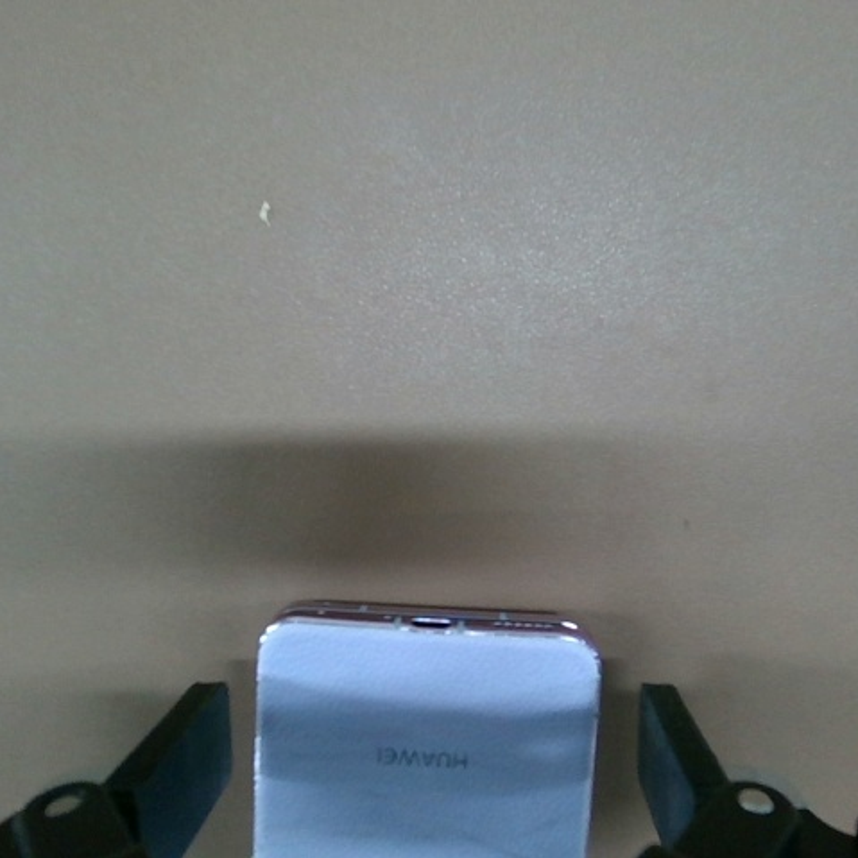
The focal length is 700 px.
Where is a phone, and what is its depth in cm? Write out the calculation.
Location: (427, 729)
Edge pixels: (257, 730), (595, 730)
Span in pixels = 595 - 257 = 338 px
True span: about 7.3 cm
Depth = focal length * true span / span in pixels = 700 * 7.3 / 338 = 15.1 cm
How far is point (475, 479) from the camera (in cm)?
16.1
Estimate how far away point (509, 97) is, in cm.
15.3
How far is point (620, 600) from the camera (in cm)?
16.5
